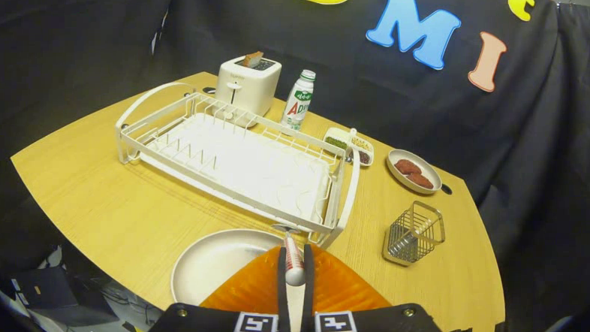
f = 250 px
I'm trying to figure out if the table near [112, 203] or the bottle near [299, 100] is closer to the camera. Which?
the table
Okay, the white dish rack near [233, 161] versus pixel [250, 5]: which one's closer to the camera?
the white dish rack near [233, 161]
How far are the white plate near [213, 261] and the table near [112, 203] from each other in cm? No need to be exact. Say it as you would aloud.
twenty centimetres
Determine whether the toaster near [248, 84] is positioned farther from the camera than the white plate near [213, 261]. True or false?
true
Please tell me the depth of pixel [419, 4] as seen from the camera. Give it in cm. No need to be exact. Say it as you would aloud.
sixty-seven centimetres
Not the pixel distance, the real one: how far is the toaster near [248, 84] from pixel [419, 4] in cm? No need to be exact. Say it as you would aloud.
eighty-one centimetres
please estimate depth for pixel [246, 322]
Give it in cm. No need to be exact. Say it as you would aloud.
seven centimetres
